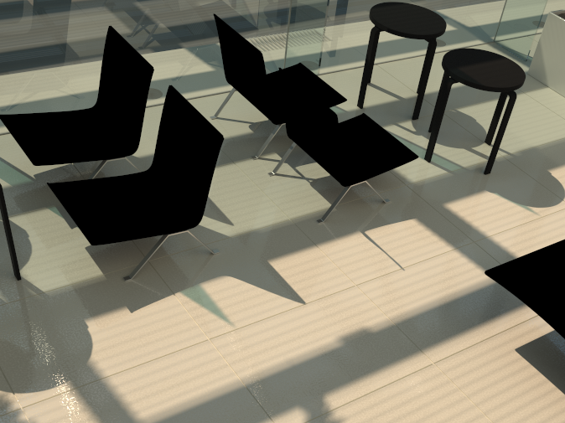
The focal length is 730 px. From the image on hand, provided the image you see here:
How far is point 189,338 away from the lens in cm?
440

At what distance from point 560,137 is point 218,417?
4669 millimetres

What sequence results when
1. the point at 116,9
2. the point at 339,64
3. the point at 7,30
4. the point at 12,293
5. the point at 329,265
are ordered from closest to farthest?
the point at 12,293, the point at 329,265, the point at 7,30, the point at 116,9, the point at 339,64

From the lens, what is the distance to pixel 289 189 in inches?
229

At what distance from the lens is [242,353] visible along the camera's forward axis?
4.35 meters

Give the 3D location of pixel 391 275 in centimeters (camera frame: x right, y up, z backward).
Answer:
(76, -44, -510)

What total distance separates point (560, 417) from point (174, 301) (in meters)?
2.49

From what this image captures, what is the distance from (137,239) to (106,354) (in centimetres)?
109

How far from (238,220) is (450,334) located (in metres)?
1.76

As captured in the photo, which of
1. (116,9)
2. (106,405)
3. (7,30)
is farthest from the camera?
(116,9)

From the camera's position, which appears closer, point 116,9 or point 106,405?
point 106,405

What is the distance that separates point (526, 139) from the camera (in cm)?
693

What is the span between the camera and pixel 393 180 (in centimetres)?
610

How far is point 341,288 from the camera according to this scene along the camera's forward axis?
16.2ft

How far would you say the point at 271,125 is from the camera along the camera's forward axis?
6.60 metres

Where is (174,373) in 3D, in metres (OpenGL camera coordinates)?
(-0.62, -0.93, -4.16)

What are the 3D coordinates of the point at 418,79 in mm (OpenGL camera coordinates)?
(1372, 1298, -7681)

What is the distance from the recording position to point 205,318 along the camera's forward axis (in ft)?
15.0

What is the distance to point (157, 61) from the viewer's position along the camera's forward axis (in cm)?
643

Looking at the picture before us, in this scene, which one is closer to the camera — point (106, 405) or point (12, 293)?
point (106, 405)

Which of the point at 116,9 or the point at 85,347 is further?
the point at 116,9

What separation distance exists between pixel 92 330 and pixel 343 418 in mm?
1589

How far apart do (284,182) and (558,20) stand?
11.9ft
